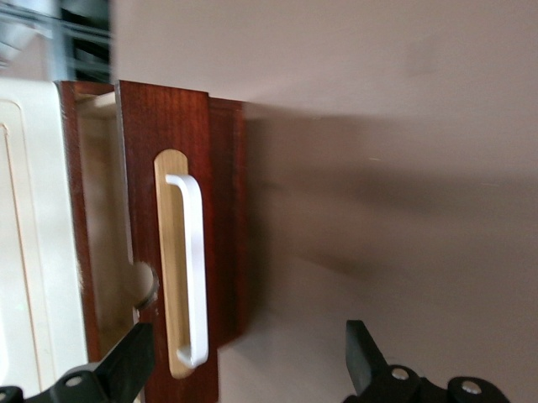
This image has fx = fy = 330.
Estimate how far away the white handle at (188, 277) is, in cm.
28.6
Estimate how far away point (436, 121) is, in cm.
25.3
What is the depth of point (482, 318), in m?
0.247
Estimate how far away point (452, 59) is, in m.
0.239
